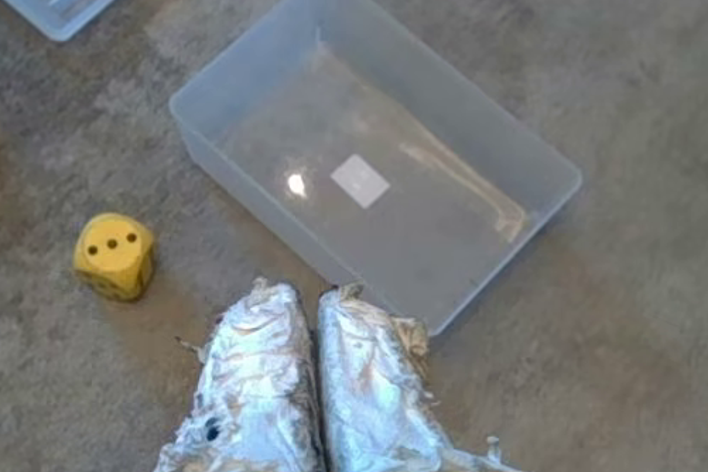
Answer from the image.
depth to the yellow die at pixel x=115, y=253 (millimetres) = 670
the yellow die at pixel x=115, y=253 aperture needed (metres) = 0.062
